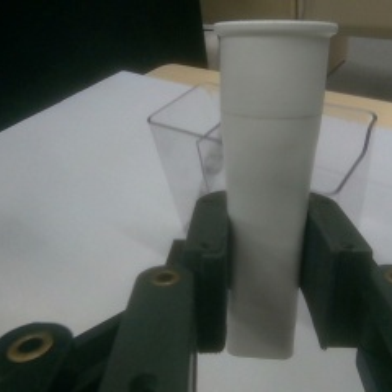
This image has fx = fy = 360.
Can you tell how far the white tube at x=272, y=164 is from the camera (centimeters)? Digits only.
7.7
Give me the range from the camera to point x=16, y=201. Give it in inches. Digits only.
14.5
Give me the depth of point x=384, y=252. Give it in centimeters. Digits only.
23.8
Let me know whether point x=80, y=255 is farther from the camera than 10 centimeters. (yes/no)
Yes
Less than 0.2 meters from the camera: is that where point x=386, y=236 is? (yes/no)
No
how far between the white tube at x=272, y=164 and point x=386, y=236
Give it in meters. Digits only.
0.214
